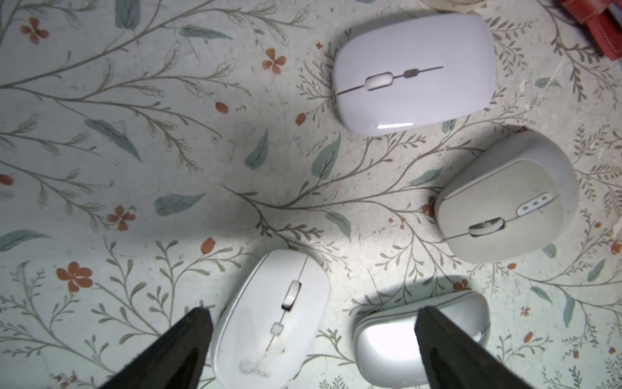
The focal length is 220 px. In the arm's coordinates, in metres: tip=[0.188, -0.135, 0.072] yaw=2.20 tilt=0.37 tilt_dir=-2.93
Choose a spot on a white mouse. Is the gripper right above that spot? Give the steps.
White mouse: at (415, 76)
Where the gripper would land: (299, 267)
Offset right in the image ≈ 0.067 m
Offset up in the image ≈ 0.109 m
Image right, in the arm's axes = (cos(yaw), sin(yaw)) = (cos(2.20), sin(2.20)) = (-0.589, 0.808)
Image up, in the arm's axes = (-sin(yaw), cos(yaw)) = (-0.808, -0.589)
Move = offset right * image right + offset up * image up = 0.067 * (-0.589, 0.808) + 0.109 * (-0.808, -0.589) = (-0.128, -0.010) m
New position = tip + move = (0.188, -0.135) + (-0.128, -0.010) = (0.060, -0.145) m
Distance to move = sqrt((-0.128)^2 + (-0.010)^2) = 0.128 m
Lined up (within 0.02 m)? 0.128 >= 0.02, so no
